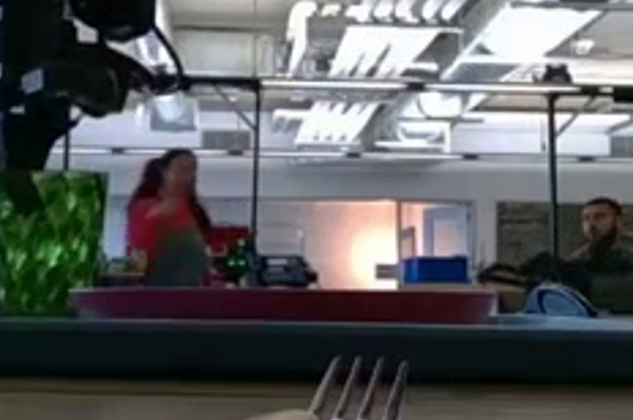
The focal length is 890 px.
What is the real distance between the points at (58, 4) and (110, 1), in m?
0.051
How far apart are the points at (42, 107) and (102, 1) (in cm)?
11.0
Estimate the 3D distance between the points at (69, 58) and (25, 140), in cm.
8.9
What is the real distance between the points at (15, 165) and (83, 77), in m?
0.095
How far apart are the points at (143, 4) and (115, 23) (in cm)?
2.7
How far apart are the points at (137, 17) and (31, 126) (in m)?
0.135
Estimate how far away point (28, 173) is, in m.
0.641
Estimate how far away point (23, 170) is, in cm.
63.8
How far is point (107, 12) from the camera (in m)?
0.692
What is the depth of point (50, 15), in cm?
64.1
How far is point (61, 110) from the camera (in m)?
0.634
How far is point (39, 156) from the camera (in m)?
0.645
